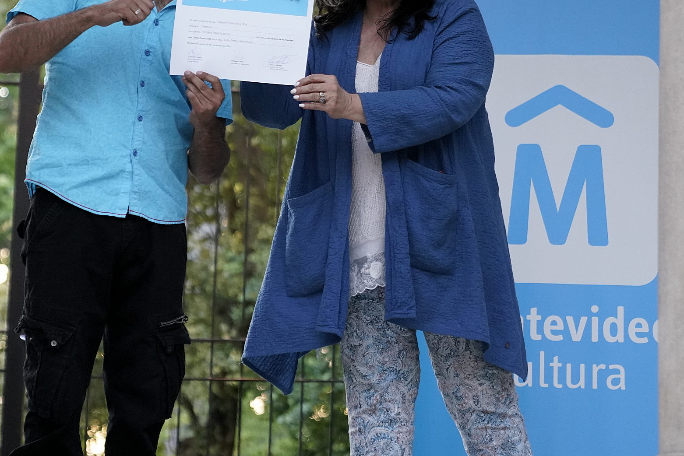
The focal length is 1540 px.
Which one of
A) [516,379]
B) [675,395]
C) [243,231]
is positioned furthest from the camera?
[243,231]

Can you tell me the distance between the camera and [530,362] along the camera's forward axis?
5.88m

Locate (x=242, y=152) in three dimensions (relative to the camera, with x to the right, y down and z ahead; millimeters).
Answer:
(-908, -689, 13992)

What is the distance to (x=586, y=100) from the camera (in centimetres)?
609

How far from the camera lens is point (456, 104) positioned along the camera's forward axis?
443cm

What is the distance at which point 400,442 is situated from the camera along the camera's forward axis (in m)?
4.41

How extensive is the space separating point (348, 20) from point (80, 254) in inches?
43.0

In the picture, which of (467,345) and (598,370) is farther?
(598,370)

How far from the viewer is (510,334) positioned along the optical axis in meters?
4.54

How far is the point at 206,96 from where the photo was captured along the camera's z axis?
4.50 meters

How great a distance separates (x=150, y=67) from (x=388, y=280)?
3.35 feet

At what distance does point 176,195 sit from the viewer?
470 cm

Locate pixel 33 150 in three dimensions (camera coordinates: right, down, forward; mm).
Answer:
(-951, -240, 4697)

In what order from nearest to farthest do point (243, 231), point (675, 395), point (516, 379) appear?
point (675, 395), point (516, 379), point (243, 231)

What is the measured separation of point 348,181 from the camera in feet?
15.0

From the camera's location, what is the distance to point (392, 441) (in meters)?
4.40

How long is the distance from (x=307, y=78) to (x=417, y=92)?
32 centimetres

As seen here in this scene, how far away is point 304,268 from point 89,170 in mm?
707

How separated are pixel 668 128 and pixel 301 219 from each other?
1.07 m

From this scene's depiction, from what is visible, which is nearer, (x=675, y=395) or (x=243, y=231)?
(x=675, y=395)

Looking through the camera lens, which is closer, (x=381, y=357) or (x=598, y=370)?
(x=381, y=357)

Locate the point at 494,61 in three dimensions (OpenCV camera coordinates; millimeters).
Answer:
(504, -552, 5138)

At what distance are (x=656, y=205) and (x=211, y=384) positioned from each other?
301 inches
